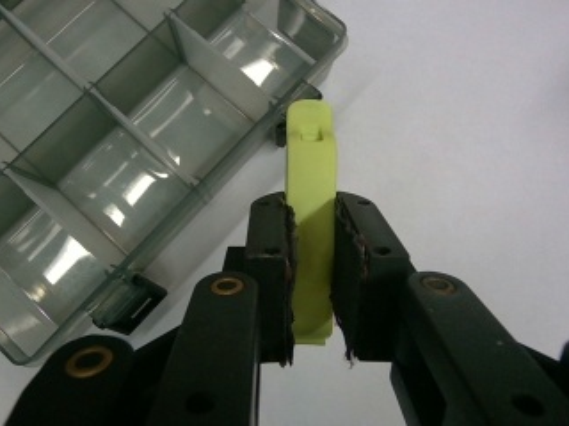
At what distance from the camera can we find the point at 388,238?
3.09 inches

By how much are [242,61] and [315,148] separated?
0.143 m

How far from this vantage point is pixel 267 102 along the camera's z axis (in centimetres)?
16.7

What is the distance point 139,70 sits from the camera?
17.8cm

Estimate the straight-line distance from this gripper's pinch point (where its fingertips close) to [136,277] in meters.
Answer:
0.089

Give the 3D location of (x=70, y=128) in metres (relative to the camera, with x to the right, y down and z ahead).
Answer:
(-0.095, -0.037, 0.168)

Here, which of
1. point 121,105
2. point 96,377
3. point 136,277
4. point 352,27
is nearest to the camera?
point 96,377

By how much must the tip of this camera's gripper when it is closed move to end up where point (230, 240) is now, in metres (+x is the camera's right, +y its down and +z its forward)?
(-0.034, 0.006, 0.082)

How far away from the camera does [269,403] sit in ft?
0.611

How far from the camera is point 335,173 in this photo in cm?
8.7

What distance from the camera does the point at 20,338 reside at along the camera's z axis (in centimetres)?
18.0

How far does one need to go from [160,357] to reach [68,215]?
12.9 cm

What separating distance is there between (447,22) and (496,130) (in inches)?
2.71

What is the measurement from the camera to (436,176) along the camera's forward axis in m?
0.210

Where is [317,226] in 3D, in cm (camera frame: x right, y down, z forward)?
(0.7, 0.3, 8.8)

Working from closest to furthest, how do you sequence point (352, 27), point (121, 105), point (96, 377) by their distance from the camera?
point (96, 377) → point (121, 105) → point (352, 27)

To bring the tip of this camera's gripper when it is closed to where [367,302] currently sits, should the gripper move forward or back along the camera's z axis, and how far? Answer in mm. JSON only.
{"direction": "back", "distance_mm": 39}

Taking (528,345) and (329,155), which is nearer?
(329,155)

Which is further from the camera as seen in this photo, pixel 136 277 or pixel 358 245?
pixel 136 277

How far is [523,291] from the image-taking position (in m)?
0.206

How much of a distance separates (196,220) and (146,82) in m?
0.073

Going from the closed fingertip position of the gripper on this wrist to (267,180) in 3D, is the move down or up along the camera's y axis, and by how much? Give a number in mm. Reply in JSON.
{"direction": "up", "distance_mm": 25}

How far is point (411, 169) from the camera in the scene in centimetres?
20.9

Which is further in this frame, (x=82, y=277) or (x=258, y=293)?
(x=82, y=277)

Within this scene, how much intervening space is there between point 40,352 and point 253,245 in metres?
0.119

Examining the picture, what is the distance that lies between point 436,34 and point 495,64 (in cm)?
3.8

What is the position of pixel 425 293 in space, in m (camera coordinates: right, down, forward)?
(0.025, 0.014, 0.069)
